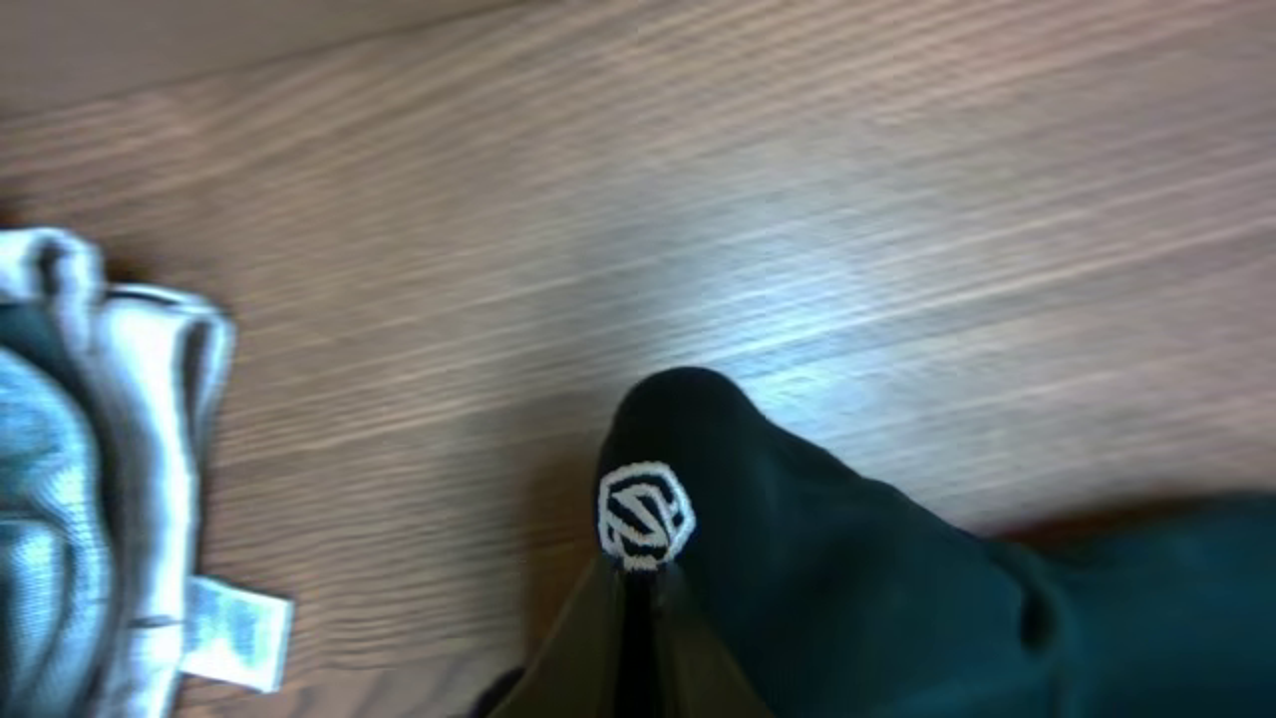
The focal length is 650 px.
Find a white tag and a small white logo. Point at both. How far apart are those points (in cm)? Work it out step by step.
White tag: pixel (236, 619), depth ≈ 24.8 cm
Small white logo: pixel (644, 507), depth ≈ 9.2 cm
Difference across the image ≈ 17.6 cm
Depth difference = 24.8 - 9.2 = 15.6 cm
Distance = √(difference across the image² + depth difference²) = √(17.6² + 15.6²) = 23.5 cm
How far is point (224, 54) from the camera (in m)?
0.269
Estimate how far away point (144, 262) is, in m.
0.267
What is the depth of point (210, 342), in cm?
25.6
